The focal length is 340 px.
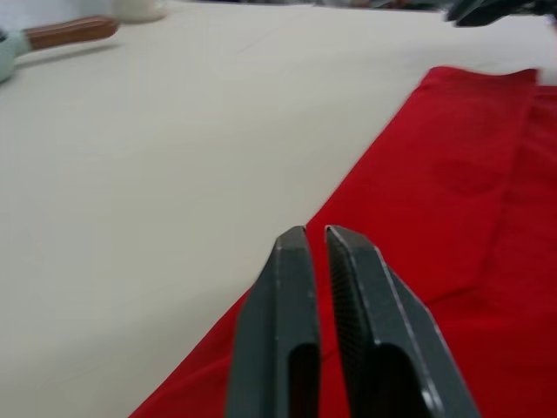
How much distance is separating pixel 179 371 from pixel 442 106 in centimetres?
27.7

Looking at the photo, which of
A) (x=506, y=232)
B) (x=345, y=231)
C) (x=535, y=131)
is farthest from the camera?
(x=535, y=131)

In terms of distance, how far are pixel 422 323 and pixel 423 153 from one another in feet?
0.627

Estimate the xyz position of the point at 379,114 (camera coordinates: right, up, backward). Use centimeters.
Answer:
(9.0, 8.5, -30.9)

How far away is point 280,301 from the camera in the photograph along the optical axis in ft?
0.207

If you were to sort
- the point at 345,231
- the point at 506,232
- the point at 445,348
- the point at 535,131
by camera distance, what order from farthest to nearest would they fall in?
the point at 535,131 > the point at 506,232 > the point at 345,231 > the point at 445,348

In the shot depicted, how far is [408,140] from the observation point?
246mm

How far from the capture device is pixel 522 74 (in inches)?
12.97

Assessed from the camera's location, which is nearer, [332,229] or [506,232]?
[332,229]

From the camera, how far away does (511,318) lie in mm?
135

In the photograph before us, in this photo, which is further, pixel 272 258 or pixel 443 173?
pixel 443 173

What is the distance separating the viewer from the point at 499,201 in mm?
190

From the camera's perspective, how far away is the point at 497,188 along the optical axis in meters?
0.198

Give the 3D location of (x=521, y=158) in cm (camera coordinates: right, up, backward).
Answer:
(15.9, 3.3, -22.1)

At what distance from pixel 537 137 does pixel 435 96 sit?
0.091 meters

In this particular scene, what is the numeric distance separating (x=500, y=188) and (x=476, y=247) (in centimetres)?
5.9

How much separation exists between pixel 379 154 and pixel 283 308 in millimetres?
196

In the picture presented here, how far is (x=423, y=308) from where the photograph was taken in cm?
6.5

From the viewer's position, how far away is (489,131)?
24.8 cm

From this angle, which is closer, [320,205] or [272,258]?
[272,258]

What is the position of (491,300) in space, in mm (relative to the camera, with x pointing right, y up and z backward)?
(89, -38, -142)

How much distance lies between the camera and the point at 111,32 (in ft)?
1.428

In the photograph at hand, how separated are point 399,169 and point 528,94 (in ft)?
0.579
